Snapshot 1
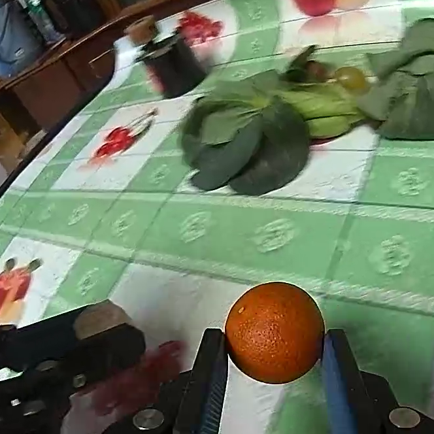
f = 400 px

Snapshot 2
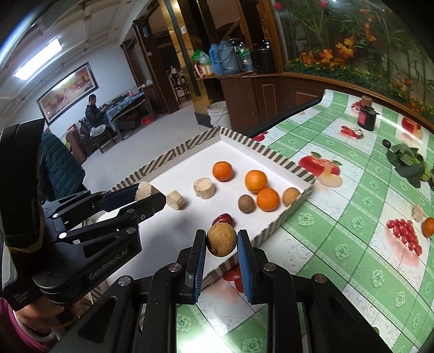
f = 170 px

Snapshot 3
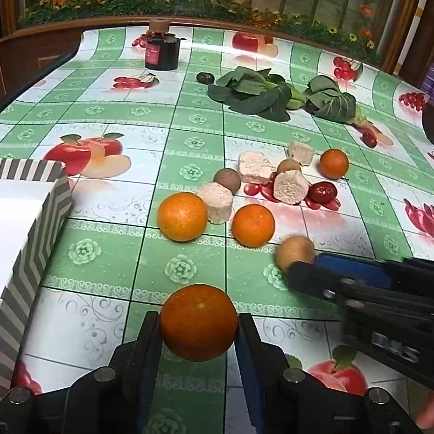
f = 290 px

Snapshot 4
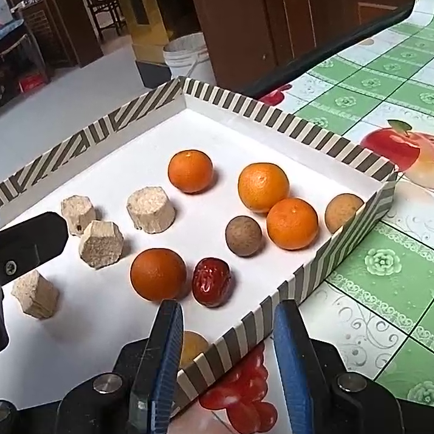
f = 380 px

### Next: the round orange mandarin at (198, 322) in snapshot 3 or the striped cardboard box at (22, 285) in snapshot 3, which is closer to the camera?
the round orange mandarin

